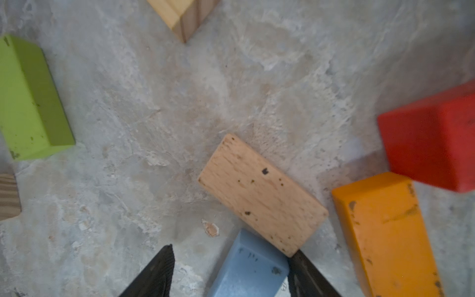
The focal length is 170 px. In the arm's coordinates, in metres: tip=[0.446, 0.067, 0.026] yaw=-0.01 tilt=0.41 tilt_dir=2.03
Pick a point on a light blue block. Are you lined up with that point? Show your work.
Light blue block: pixel (249, 269)
Spot straight below the gripper: (227, 255)
Gap right in the image ≈ 0.013 m
Gap up in the image ≈ -0.002 m
Image right, in the arm's axes = (cos(yaw), sin(yaw)) = (cos(-0.01), sin(-0.01)) = (1.000, -0.010)
Image up, in the arm's axes = (-sin(yaw), cos(yaw)) = (0.010, 1.000)
Move = gap right · image right + gap up · image up = 0.013 · (1.000, -0.010) + (-0.002) · (0.010, 1.000) = (0.013, -0.002) m
New position = tip + move = (0.446, 0.067) + (0.013, -0.002) = (0.459, 0.065) m
Length of the move = √(0.013² + (-0.002)²) = 0.013 m
Lined up (within 0.02 m)? 0.013 < 0.02, so yes
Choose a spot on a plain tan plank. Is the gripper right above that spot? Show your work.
Plain tan plank: pixel (259, 192)
Spot straight below the gripper: (227, 255)
Gap right in the image ≈ 0.017 m
Gap up in the image ≈ 0.037 m
Image right, in the arm's axes = (cos(yaw), sin(yaw)) = (cos(-0.01), sin(-0.01)) = (1.000, -0.010)
Image up, in the arm's axes = (-sin(yaw), cos(yaw)) = (0.010, 1.000)
Move = gap right · image right + gap up · image up = 0.017 · (1.000, -0.010) + 0.037 · (0.010, 1.000) = (0.017, 0.037) m
New position = tip + move = (0.446, 0.067) + (0.017, 0.037) = (0.463, 0.104) m
Length of the move = √(0.017² + 0.037²) = 0.041 m
Lined up (within 0.02 m)? 0.041 ≥ 0.02, so no
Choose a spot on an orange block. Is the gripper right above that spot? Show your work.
Orange block: pixel (385, 231)
Spot straight below the gripper: (227, 255)
Gap right in the image ≈ 0.074 m
Gap up in the image ≈ 0.023 m
Image right, in the arm's axes = (cos(yaw), sin(yaw)) = (cos(-0.01), sin(-0.01)) = (1.000, -0.010)
Image up, in the arm's axes = (-sin(yaw), cos(yaw)) = (0.010, 1.000)
Move = gap right · image right + gap up · image up = 0.074 · (1.000, -0.010) + 0.023 · (0.010, 1.000) = (0.074, 0.022) m
New position = tip + move = (0.446, 0.067) + (0.074, 0.022) = (0.520, 0.089) m
Length of the move = √(0.074² + 0.022²) = 0.077 m
Lined up (within 0.02 m)? 0.077 ≥ 0.02, so no
